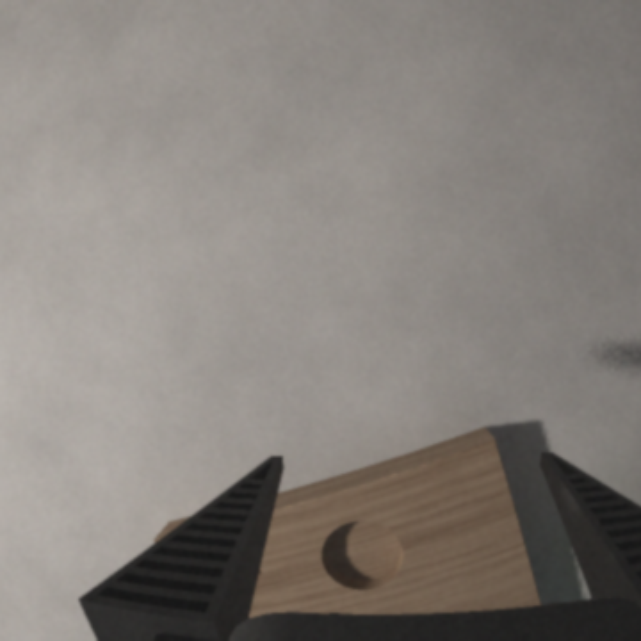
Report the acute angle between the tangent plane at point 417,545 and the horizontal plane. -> About 0 deg
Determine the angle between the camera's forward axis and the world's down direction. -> About 6 deg
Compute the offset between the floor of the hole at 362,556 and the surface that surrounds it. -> About 1.1 cm
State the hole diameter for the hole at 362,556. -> About 4.1 cm
